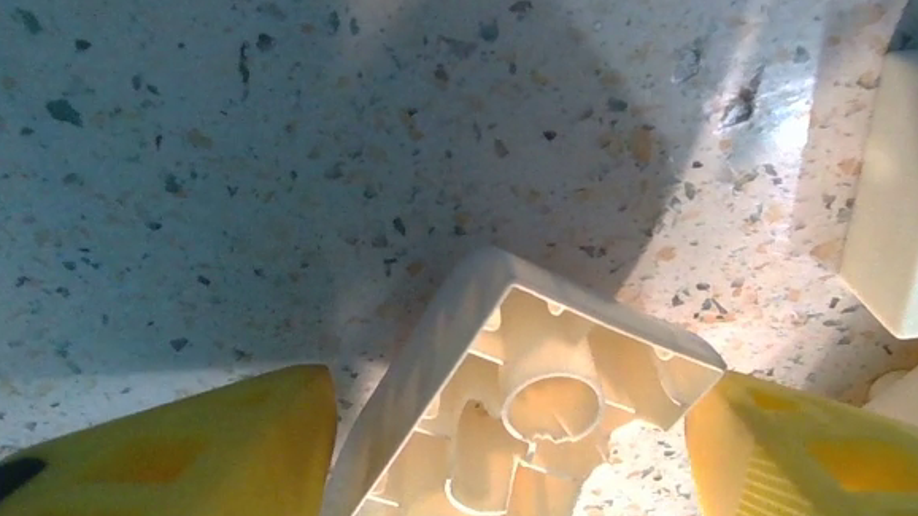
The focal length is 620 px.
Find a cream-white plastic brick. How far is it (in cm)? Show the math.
Pixel: (466, 459)
Edges: (390, 370), (578, 491)
Size in pixels = sqrt((578 - 390)^2 + (491 - 370)^2) = 224 px
Physical size: about 3.4 cm
Distance from the camera = focal length * physical size / size in pixels = 620 * 3.4 / 224 = 9.4 cm
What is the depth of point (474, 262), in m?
0.09
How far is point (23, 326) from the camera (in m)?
0.09
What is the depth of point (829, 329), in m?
0.11
